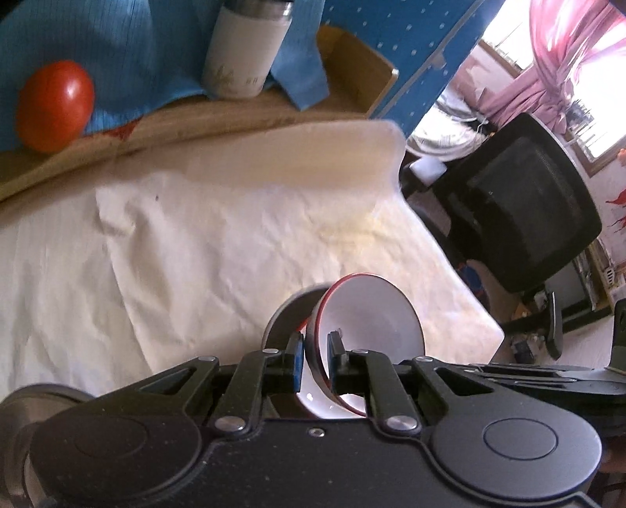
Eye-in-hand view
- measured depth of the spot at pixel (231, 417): 6.1 centimetres
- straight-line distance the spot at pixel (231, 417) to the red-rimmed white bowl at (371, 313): 12.7 centimetres
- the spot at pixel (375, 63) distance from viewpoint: 28.2 centimetres
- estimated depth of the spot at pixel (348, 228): 31.7 centimetres
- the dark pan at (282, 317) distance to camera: 18.8 centimetres
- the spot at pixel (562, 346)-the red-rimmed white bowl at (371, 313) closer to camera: the red-rimmed white bowl at (371, 313)
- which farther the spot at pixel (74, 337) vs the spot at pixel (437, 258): the spot at pixel (437, 258)
